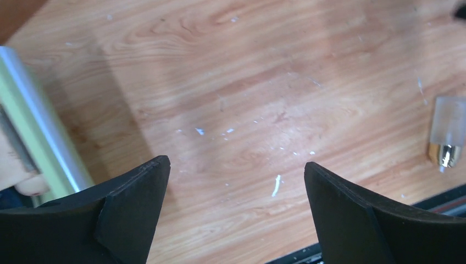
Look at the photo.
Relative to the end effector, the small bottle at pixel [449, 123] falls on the right.
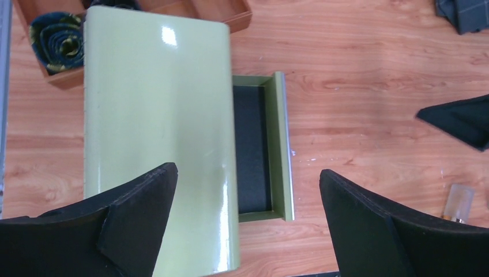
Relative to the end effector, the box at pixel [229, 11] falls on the left.
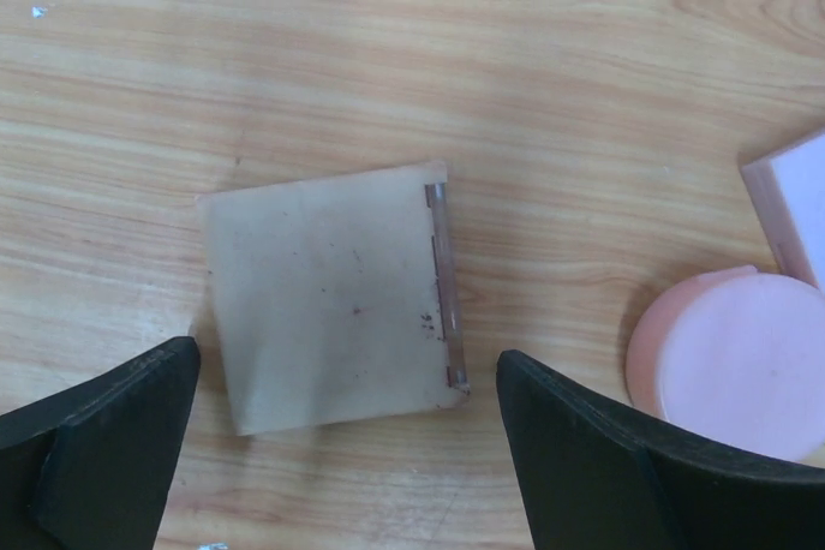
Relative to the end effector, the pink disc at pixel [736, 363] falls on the right.
